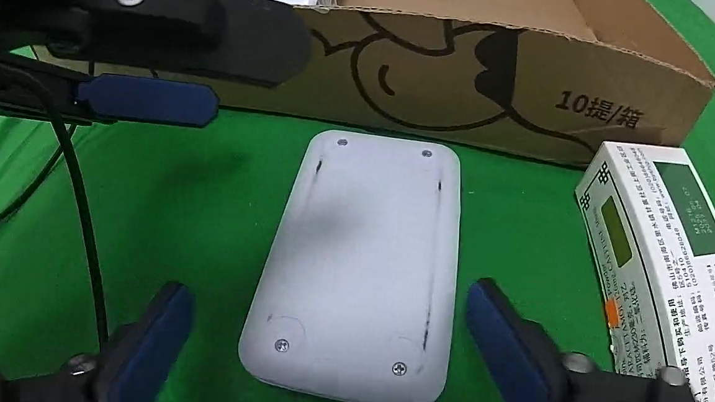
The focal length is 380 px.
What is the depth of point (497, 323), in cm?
9.0
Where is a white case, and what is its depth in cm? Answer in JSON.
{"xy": [353, 305], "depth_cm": 12.1}
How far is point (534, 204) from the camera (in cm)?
16.6
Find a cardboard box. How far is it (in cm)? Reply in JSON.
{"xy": [481, 25], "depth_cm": 13.4}
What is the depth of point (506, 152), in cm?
18.6
